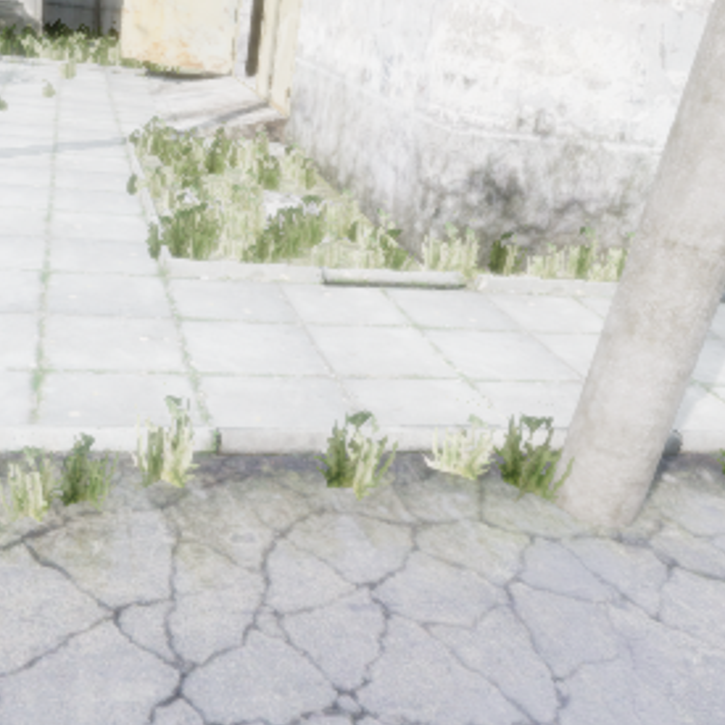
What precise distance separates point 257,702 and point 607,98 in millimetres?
7333

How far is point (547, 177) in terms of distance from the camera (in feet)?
29.1

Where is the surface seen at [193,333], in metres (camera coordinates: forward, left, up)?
(6.26, 1.29, 0.20)

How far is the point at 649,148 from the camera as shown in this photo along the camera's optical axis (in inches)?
358

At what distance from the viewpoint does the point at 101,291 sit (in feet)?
22.2

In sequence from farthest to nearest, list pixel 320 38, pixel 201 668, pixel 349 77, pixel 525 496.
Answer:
pixel 320 38 > pixel 349 77 > pixel 525 496 > pixel 201 668

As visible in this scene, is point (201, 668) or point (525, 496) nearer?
point (201, 668)

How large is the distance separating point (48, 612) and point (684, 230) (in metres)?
3.30

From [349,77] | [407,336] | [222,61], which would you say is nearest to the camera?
[407,336]

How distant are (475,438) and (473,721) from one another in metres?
2.24

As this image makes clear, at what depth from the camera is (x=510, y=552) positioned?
430cm

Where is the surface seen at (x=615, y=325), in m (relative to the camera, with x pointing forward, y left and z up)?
(4.47, -1.24, 0.16)

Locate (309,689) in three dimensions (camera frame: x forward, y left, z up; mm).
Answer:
(3164, 214, -1274)

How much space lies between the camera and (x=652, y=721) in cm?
338

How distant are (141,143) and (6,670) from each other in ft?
32.3

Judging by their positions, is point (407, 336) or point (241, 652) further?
point (407, 336)

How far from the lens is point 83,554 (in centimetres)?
365

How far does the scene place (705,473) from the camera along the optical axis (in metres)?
5.53

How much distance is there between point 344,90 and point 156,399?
7.41m

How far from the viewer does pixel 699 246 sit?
413 centimetres

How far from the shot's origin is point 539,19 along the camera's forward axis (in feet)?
26.9

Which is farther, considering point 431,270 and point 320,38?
point 320,38

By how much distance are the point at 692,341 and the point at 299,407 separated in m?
2.30
